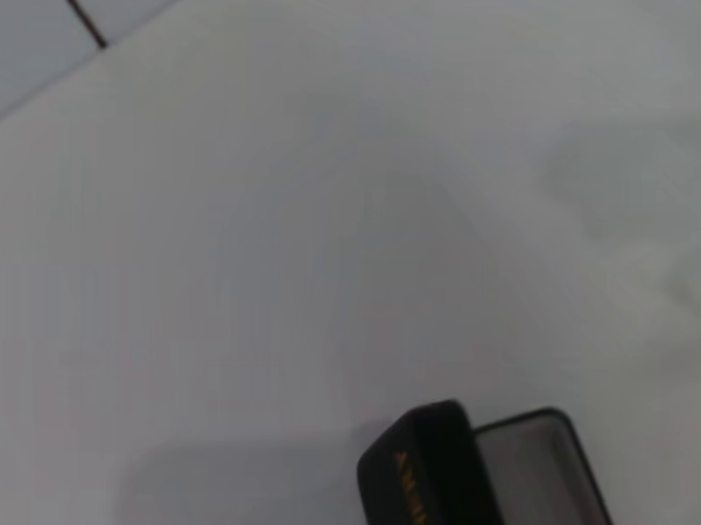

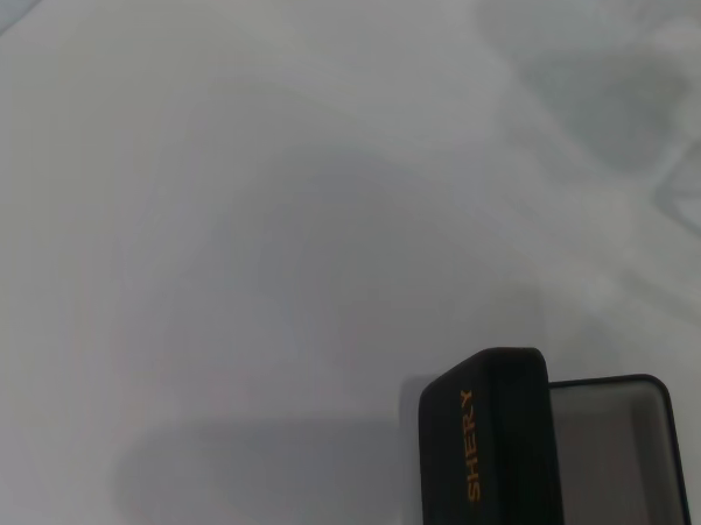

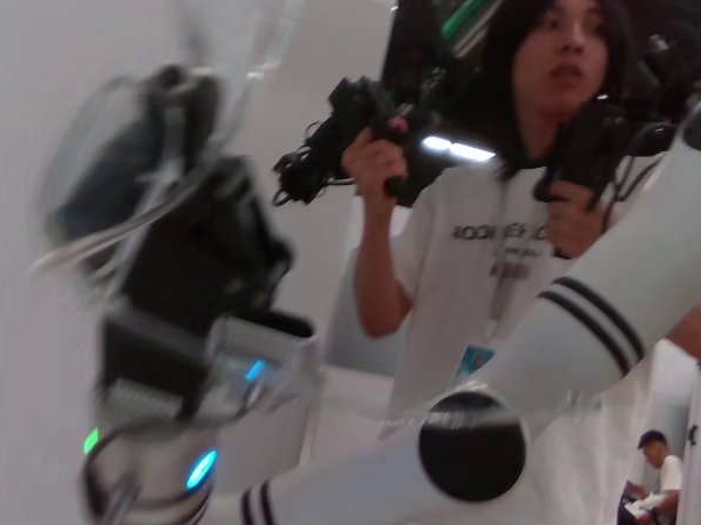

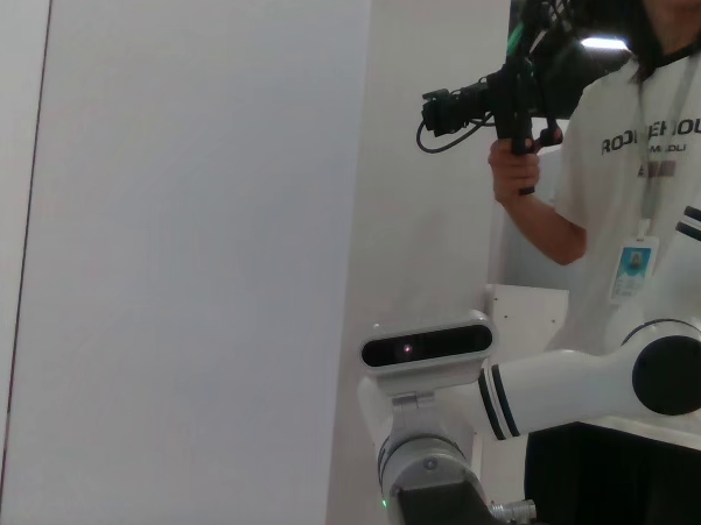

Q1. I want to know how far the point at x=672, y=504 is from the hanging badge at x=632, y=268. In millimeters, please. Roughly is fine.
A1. 335 millimetres

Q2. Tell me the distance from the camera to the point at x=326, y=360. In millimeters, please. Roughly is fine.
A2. 888 millimetres

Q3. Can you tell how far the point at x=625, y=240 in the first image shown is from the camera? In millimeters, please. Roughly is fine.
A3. 506 millimetres

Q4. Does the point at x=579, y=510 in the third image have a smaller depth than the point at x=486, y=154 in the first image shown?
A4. Nope

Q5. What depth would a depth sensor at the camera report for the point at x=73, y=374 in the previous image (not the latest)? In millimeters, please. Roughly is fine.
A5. 718 millimetres

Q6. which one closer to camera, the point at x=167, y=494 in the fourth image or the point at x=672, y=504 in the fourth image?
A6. The point at x=167, y=494 in the fourth image

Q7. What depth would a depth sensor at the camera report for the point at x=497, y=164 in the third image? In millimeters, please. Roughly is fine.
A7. 1093 millimetres

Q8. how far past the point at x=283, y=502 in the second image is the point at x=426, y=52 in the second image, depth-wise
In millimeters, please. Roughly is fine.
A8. 94 millimetres

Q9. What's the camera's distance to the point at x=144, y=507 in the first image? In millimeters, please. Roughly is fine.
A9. 438 millimetres

